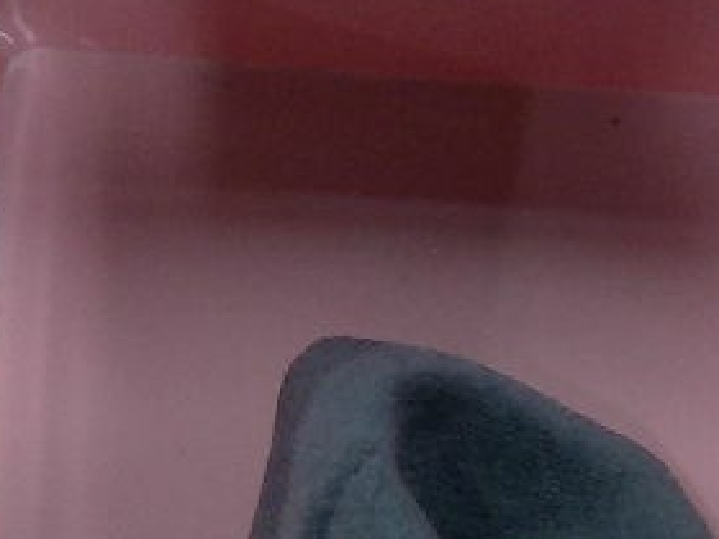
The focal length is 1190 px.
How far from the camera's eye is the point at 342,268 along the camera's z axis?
30.6 centimetres

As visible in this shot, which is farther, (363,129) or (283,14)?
(363,129)

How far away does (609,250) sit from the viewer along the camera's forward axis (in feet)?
1.004

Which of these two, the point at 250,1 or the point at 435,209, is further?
the point at 435,209

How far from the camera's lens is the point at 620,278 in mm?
305

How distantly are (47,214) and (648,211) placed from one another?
0.154 m

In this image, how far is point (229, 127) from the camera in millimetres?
309

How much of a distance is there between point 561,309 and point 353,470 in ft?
0.258

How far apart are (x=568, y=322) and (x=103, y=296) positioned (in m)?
0.119

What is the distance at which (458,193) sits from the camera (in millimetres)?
307

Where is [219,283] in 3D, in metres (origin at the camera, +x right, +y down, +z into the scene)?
(-0.036, 0.004, 0.306)

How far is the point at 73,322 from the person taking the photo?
1.002 feet

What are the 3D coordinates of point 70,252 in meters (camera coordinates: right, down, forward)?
(-0.074, -0.004, 0.307)

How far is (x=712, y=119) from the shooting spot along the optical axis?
1.010ft

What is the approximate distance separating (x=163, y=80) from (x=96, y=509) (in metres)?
0.111

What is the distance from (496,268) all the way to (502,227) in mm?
11

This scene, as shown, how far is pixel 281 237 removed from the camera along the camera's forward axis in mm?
307

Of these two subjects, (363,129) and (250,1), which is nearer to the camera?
(250,1)

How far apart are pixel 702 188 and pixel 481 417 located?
0.084m

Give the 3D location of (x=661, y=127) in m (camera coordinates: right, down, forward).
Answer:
(0.077, -0.036, 0.308)

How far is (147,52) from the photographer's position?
31.0 cm
